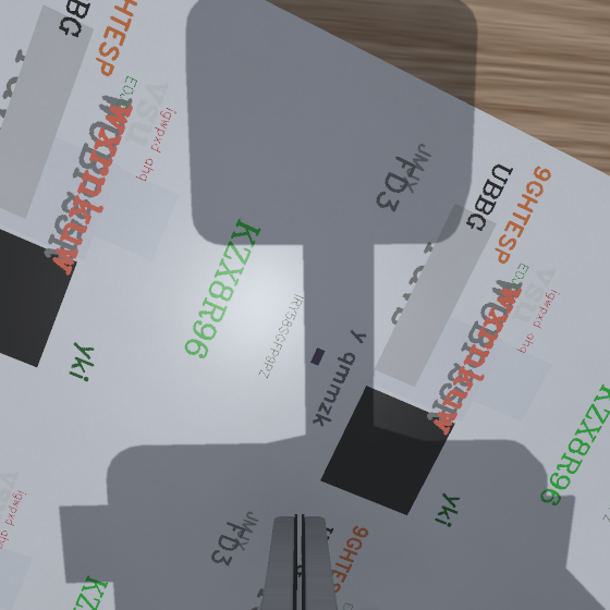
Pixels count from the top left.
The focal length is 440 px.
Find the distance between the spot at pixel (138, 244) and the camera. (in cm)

about 9.9 centimetres

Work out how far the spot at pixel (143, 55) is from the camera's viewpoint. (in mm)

about 93 millimetres

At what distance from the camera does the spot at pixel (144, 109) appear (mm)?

about 95 millimetres

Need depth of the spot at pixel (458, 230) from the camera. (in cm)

about 10.2 centimetres

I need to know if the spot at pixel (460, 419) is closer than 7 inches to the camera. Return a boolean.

true

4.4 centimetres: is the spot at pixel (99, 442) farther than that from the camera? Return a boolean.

true

